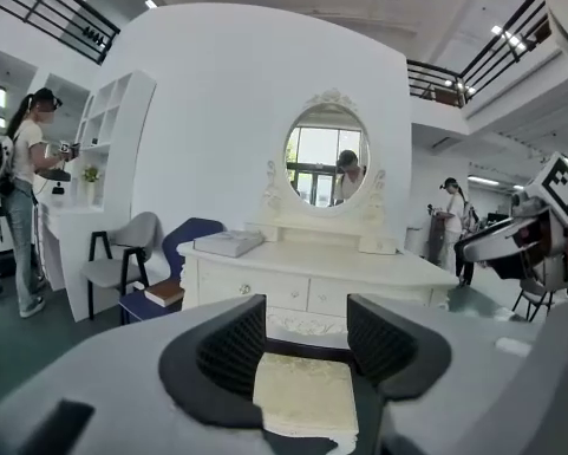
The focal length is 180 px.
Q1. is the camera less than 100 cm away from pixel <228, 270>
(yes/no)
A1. yes

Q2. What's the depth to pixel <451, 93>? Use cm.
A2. The depth is 181.3 cm.

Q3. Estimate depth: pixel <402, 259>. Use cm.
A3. 67.1 cm.

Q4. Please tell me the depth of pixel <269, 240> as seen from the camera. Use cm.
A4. It's about 85.5 cm away.

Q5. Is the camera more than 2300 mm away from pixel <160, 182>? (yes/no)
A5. no

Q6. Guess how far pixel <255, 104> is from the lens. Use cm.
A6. Estimated at 93.3 cm.

